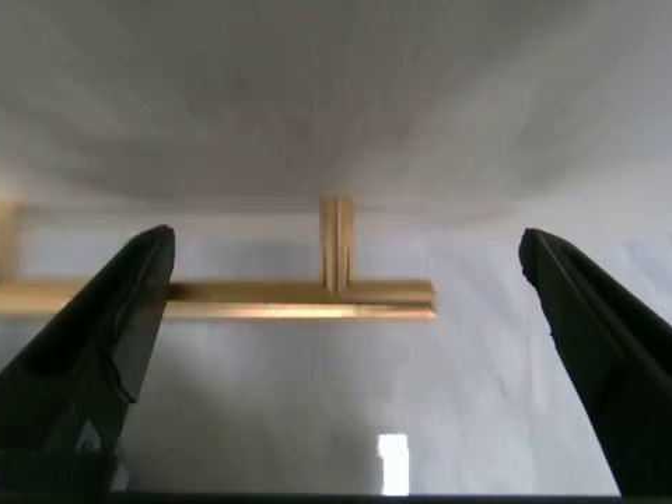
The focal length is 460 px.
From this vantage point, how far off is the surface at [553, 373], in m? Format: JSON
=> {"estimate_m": 0.525}
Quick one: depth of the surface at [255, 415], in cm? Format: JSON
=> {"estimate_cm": 52.2}
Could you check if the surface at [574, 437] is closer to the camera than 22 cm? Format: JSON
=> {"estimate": false}
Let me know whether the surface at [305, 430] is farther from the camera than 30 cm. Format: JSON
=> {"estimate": true}
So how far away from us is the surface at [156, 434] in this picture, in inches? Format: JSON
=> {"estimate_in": 20.5}
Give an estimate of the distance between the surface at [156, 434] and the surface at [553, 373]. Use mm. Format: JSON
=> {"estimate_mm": 460}
